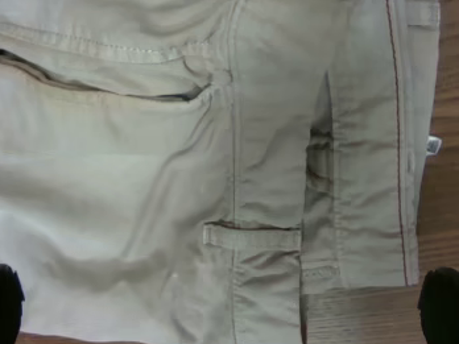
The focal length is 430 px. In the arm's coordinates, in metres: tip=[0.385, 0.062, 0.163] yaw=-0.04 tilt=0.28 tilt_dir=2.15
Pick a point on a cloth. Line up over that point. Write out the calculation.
Cloth: pixel (116, 114)
Going straight down, the gripper lands at: (267, 134)
Offset right in the picture ~ -0.085 m
Offset up in the picture ~ 0.014 m
Picture right, in the arm's axes = (cos(yaw), sin(yaw)) = (cos(-0.04), sin(-0.04)) = (0.999, -0.040)
Picture up, in the arm's axes = (-sin(yaw), cos(yaw)) = (0.040, 0.999)
Move = offset right * picture right + offset up * picture up = -0.085 * (0.999, -0.040) + 0.014 * (0.040, 0.999) = (-0.084, 0.017) m
Goal = tip + move = (0.385, 0.062) + (-0.084, 0.017) = (0.301, 0.079) m
Distance to move = sqrt((-0.084)**2 + 0.017**2) = 0.086 m
Lined up before moving (within 0.02 m)? 0.086 >= 0.02, so no
